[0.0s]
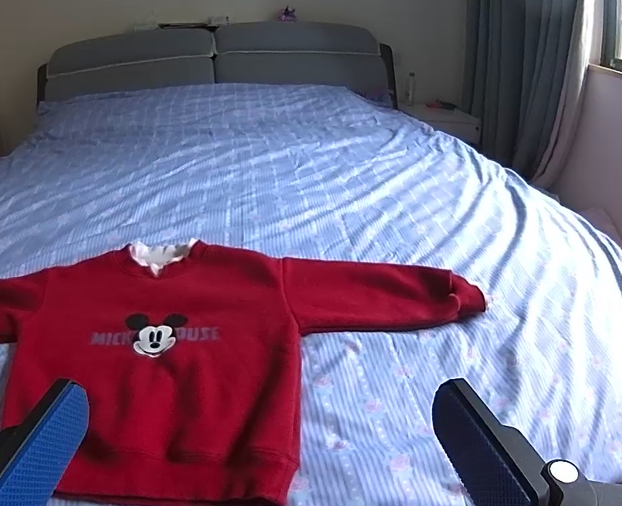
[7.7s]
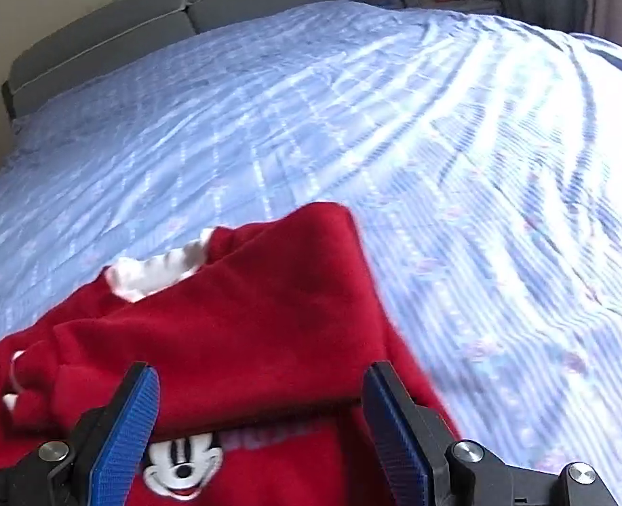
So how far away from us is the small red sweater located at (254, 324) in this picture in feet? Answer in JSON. {"value_ft": 1}
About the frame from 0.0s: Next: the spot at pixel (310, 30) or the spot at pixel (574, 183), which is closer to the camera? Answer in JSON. {"value": "spot at pixel (574, 183)"}
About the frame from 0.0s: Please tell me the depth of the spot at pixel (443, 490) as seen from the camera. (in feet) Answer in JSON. {"value_ft": 1}
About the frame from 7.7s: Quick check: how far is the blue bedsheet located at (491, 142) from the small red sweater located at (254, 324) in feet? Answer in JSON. {"value_ft": 1}
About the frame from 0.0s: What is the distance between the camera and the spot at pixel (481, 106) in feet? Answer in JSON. {"value_ft": 7}
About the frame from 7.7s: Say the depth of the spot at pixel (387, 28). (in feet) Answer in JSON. {"value_ft": 4}
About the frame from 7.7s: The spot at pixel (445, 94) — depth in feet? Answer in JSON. {"value_ft": 2}
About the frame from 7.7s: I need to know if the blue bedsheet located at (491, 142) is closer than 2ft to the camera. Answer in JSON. {"value": true}
